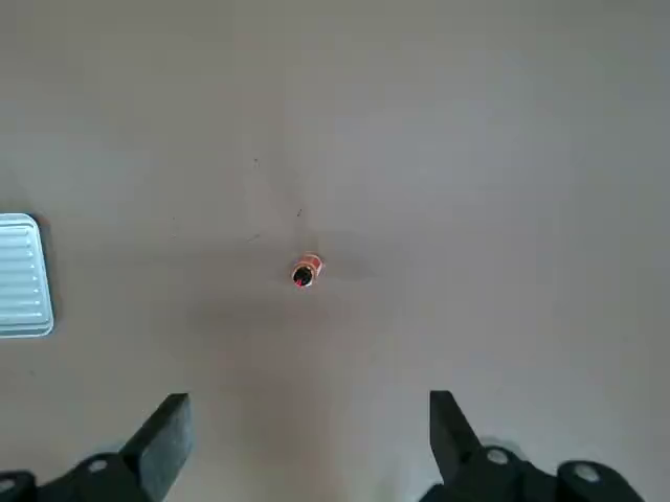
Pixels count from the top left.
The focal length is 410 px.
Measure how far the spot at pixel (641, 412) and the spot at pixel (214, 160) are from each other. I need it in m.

0.752

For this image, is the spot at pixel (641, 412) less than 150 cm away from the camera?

yes

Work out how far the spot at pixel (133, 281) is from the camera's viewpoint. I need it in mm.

641

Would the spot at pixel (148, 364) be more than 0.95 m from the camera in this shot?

no

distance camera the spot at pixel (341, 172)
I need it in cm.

59.5

